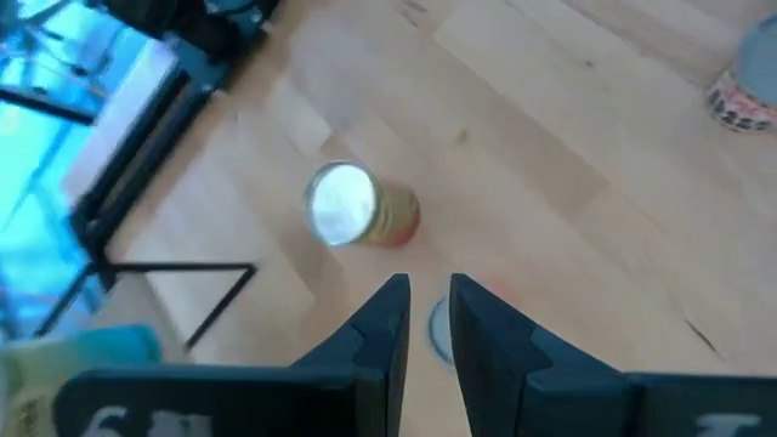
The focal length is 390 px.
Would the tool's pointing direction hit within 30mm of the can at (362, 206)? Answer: Nope
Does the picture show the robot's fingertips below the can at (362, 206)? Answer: Yep
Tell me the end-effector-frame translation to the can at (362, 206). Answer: 33mm to the left / 37mm down / 190mm forward
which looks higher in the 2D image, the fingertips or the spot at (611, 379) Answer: The fingertips
